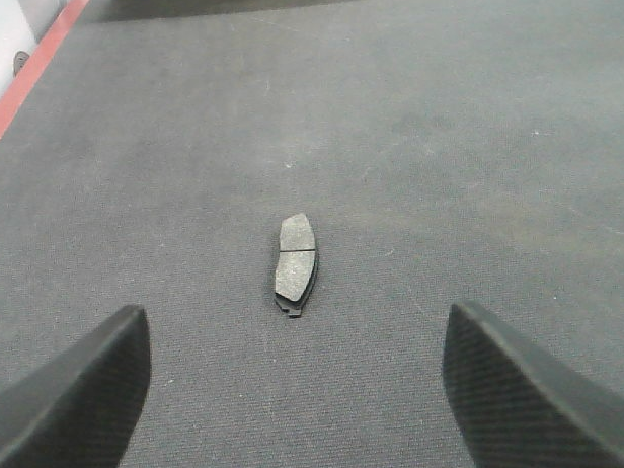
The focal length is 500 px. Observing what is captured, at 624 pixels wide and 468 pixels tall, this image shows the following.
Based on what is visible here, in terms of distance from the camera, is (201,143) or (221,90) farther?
(221,90)

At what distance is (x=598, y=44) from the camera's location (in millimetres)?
685

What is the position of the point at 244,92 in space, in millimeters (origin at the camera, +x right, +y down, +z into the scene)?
(-90, -190, 663)

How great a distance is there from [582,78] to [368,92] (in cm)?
26.4

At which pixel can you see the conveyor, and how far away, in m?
(414,144), 0.559 m

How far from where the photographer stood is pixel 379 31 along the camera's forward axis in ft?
2.49

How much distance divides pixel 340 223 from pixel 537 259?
0.569ft

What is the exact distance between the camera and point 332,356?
1.272 feet

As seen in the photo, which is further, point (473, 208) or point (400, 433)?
point (473, 208)

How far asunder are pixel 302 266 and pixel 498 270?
16.6 cm

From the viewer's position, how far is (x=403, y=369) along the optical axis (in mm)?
377

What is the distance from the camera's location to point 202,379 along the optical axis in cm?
38.2

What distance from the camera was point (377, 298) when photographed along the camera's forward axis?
421mm

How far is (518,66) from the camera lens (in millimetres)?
657

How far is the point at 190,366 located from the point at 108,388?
1.052ft

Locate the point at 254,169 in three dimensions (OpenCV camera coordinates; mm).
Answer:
(-63, -71, 549)

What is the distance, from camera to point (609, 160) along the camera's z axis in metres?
0.52
